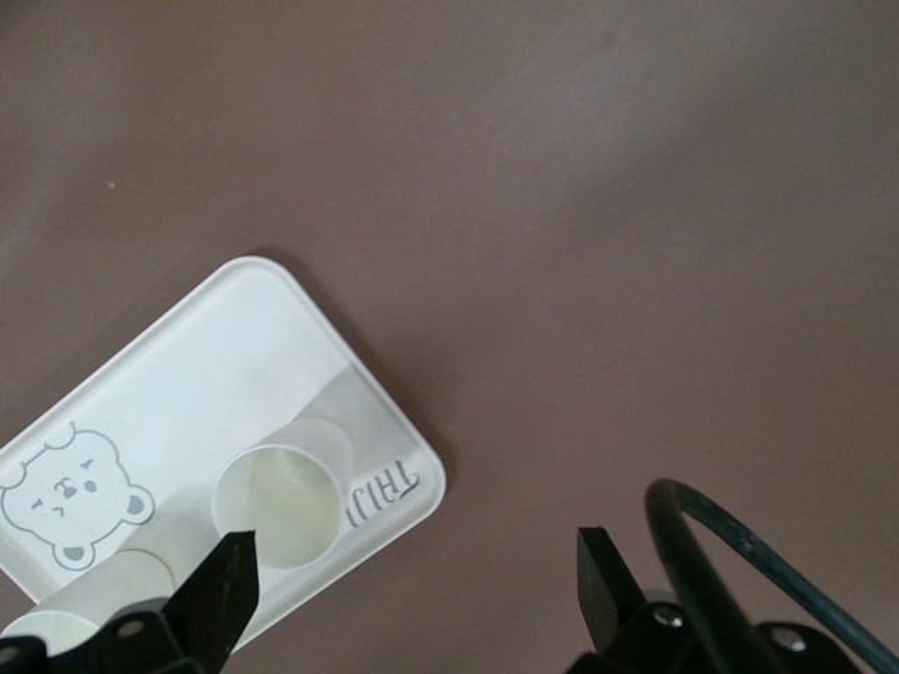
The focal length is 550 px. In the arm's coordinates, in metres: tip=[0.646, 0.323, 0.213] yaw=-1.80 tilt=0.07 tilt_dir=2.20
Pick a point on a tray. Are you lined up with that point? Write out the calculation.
Tray: at (245, 354)
Going straight down, the gripper lands at: (448, 372)
Gap right in the picture ≈ -0.140 m
Gap up in the picture ≈ 0.016 m
Picture right, in the arm's axes = (cos(yaw), sin(yaw)) = (cos(-1.80), sin(-1.80)) = (-0.227, -0.974)
Picture up, in the arm's axes = (-sin(yaw), cos(yaw)) = (0.974, -0.227)
Move = gap right × picture right + gap up × picture up = -0.140 × (-0.227, -0.974) + 0.016 × (0.974, -0.227) = (0.047, 0.133) m
Goal = tip + move = (0.646, 0.323) + (0.047, 0.133) = (0.693, 0.456) m
Distance to move = √(0.047² + 0.133²) = 0.141 m
Lined up (within 0.02 m)? 0.141 ≥ 0.02, so no
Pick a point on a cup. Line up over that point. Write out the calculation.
Cup: at (263, 499)
Going straight down, the gripper lands at: (448, 372)
Gap right in the picture ≈ -0.116 m
Gap up in the picture ≈ -0.069 m
Picture right, in the arm's axes = (cos(yaw), sin(yaw)) = (cos(-1.80), sin(-1.80)) = (-0.227, -0.974)
Picture up, in the arm's axes = (-sin(yaw), cos(yaw)) = (0.974, -0.227)
Move = gap right × picture right + gap up × picture up = -0.116 × (-0.227, -0.974) + (-0.069) × (0.974, -0.227) = (-0.041, 0.129) m
Goal = tip + move = (0.646, 0.323) + (-0.041, 0.129) = (0.605, 0.452) m
Distance to move = √((-0.041)² + 0.129²) = 0.135 m
Lined up before moving (within 0.02 m)? 0.135 ≥ 0.02, so no
